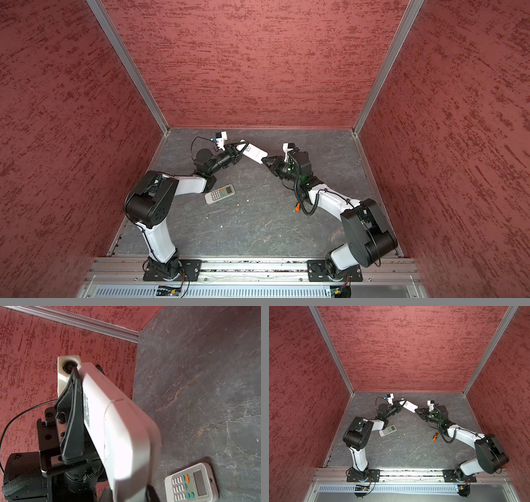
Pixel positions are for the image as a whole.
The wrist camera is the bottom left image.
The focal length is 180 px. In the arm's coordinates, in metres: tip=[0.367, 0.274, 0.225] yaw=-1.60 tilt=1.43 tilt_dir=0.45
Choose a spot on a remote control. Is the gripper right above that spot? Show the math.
Remote control: at (116, 432)
Spot straight below the gripper: (123, 496)
Offset right in the picture ≈ 0.019 m (measured in the arm's xy plane; from this camera angle, the point appears left of the landing spot)
Offset up in the picture ≈ 0.025 m
Picture right, in the arm's axes = (cos(yaw), sin(yaw)) = (cos(-1.60), sin(-1.60)) = (-0.029, -1.000)
Picture up, in the arm's axes = (-sin(yaw), cos(yaw)) = (1.000, -0.029)
Move = offset right × picture right + offset up × picture up = 0.019 × (-0.029, -1.000) + 0.025 × (1.000, -0.029) = (0.024, -0.020) m
Goal = tip + move = (0.367, 0.274) + (0.024, -0.020) = (0.391, 0.254) m
Distance to move = √(0.024² + (-0.020)²) = 0.031 m
Lined up (within 0.02 m)? 0.031 ≥ 0.02, so no
